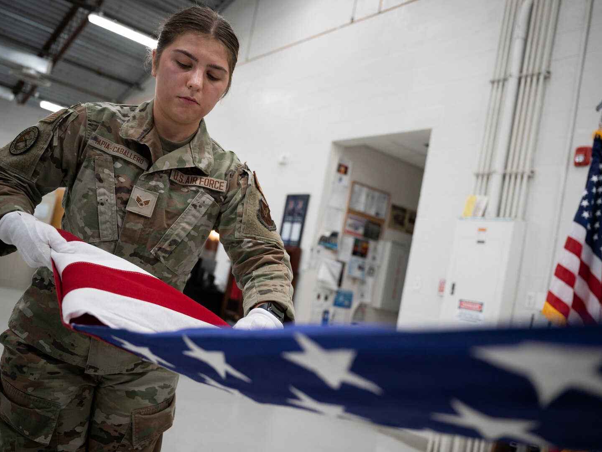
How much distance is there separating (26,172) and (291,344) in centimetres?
91

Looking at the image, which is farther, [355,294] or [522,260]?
[355,294]

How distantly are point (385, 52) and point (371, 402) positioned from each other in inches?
222

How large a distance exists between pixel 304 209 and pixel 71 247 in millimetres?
5270

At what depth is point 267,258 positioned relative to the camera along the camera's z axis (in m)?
1.25

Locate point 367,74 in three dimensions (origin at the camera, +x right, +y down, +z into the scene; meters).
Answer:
(0.76, -1.72, 5.89)

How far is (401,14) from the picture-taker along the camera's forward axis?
570 centimetres

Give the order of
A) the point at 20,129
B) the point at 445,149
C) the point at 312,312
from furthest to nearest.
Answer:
the point at 20,129
the point at 312,312
the point at 445,149

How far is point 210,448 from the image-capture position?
3.13 m

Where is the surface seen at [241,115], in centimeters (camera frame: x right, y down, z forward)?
(-90, -168, 791)

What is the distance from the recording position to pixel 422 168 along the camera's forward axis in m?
7.15

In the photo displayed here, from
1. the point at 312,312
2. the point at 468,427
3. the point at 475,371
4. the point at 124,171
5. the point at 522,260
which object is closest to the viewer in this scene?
the point at 475,371

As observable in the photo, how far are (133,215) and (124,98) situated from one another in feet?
45.6

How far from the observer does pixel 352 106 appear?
5974mm

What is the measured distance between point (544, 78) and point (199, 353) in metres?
4.19

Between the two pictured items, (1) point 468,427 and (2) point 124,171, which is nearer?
(1) point 468,427

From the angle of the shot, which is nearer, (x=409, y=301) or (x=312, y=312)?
(x=409, y=301)

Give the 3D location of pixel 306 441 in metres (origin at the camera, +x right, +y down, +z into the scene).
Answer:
(0.04, 1.57, 3.79)

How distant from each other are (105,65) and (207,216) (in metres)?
12.8

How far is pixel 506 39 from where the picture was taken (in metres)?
4.41

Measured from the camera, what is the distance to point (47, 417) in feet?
3.89

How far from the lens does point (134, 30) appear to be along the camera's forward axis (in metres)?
8.43

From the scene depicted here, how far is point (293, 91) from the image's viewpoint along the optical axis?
6939mm
